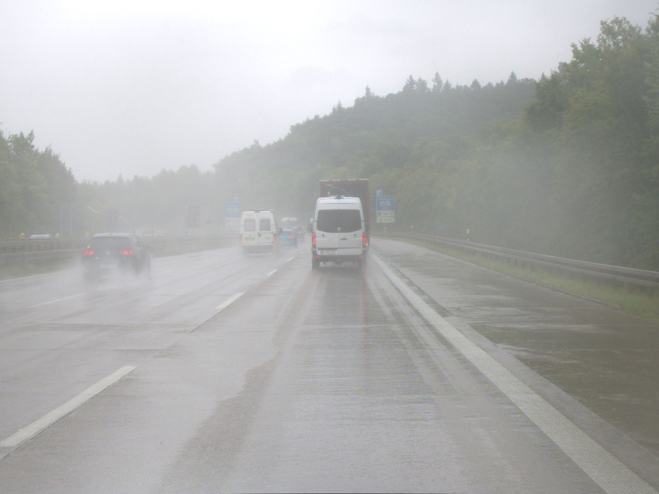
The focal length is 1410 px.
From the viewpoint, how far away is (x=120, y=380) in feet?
46.9

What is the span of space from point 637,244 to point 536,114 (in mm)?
31140

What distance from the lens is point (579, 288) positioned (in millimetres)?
33788

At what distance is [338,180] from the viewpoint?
73054 mm

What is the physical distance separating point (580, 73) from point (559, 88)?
1.43m

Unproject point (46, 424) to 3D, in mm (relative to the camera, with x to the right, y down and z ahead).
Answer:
(-2205, 1375, 11008)

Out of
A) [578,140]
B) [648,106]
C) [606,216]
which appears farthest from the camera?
[578,140]

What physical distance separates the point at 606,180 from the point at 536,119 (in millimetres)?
24047

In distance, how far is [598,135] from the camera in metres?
55.2

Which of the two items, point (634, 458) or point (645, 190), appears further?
point (645, 190)

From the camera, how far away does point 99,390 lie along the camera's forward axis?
13226mm

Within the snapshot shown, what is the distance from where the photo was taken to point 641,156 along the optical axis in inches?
1876

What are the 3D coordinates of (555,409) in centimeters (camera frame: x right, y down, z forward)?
(190, 136, 1192)

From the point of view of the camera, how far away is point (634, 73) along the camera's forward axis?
45680mm

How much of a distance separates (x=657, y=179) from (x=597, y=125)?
8132 mm

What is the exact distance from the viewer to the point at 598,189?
5646 centimetres

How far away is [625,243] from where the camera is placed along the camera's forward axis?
154 ft

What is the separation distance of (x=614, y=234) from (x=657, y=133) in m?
4.83

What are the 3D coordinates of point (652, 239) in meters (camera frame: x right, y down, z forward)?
(11.00, -0.25, 48.04)

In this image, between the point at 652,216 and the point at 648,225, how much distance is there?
9.59 ft

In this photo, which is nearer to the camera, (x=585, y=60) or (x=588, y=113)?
(x=588, y=113)

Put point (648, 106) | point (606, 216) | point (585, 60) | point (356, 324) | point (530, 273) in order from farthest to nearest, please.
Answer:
point (585, 60), point (606, 216), point (356, 324), point (648, 106), point (530, 273)

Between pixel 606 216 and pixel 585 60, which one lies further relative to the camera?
pixel 585 60
